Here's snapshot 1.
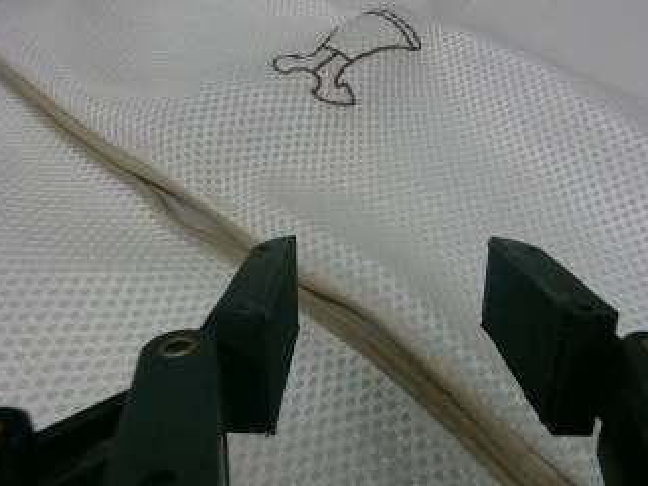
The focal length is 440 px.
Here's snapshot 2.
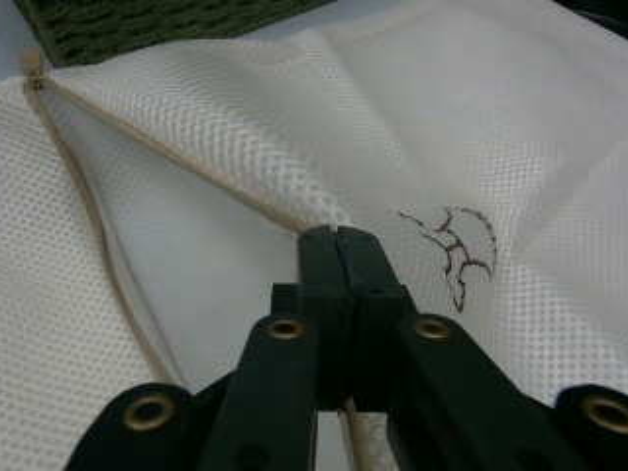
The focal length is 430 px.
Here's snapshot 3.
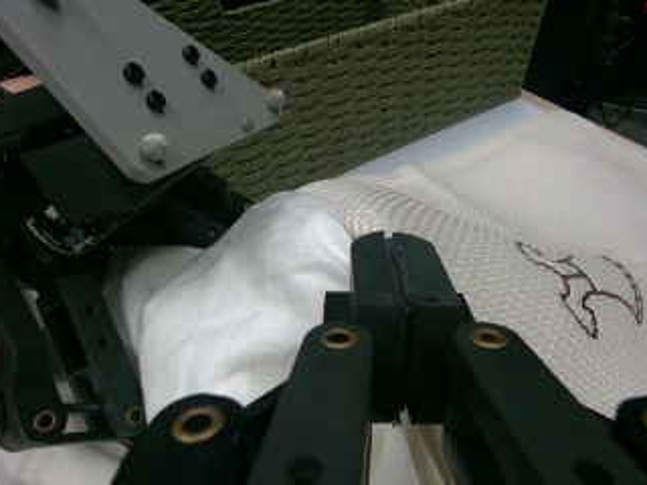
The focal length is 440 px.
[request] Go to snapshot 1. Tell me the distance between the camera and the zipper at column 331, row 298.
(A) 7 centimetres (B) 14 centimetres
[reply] B
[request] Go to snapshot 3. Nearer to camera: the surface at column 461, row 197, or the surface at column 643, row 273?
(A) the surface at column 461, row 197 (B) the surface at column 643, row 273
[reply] B
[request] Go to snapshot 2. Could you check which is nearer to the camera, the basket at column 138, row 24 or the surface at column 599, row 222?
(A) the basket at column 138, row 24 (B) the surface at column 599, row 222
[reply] B
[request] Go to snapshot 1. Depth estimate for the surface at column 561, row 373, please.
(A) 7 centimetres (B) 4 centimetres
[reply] A
